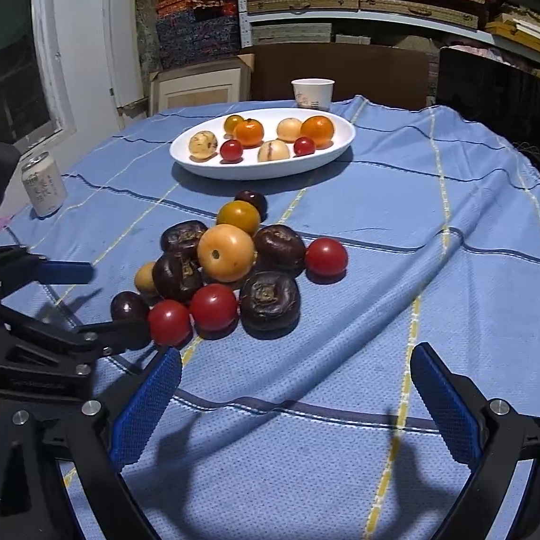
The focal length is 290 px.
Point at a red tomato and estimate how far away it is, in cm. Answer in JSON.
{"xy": [215, 302], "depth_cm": 17.5}
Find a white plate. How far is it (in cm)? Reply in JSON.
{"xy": [249, 168], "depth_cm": 28.6}
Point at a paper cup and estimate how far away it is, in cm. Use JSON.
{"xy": [312, 91], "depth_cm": 43.0}
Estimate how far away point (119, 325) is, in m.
0.142
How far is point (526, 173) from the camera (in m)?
0.333
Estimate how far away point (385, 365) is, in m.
0.165
